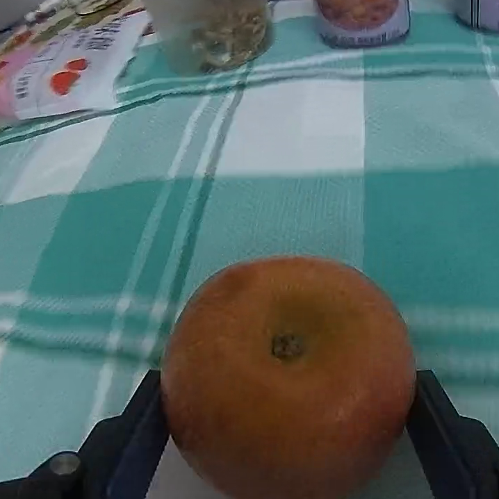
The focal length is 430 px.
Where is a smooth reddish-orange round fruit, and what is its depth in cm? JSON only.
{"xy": [286, 367], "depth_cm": 8.6}
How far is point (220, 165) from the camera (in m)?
0.207
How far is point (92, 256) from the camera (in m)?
0.195
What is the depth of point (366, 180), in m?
0.181
